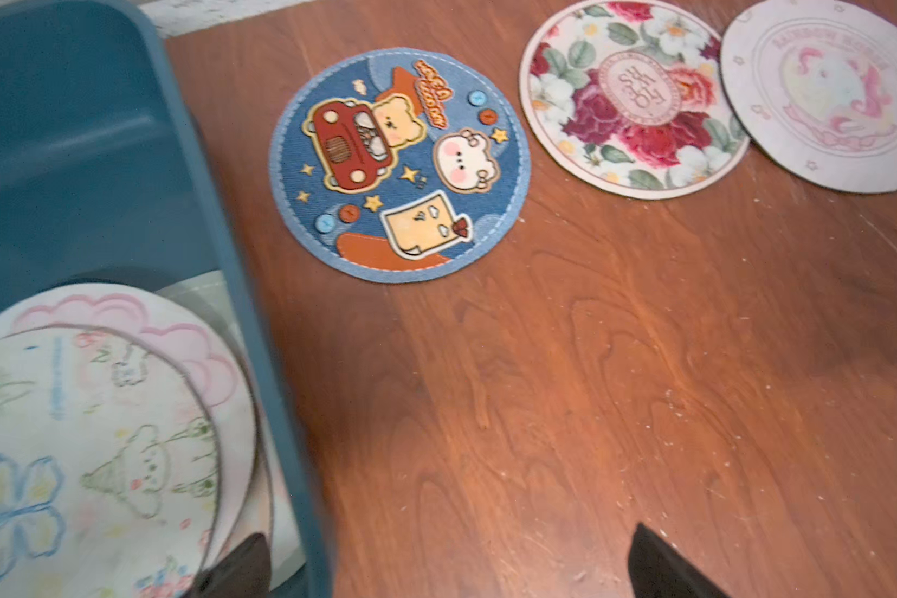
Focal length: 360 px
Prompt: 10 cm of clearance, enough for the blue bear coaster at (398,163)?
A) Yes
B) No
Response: B

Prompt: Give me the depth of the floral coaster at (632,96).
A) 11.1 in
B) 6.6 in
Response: A

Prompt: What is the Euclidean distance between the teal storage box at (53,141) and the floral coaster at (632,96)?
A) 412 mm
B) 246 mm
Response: A

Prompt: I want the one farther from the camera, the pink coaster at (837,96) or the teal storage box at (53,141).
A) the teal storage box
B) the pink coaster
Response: B

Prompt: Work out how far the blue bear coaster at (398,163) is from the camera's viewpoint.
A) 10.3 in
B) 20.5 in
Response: A

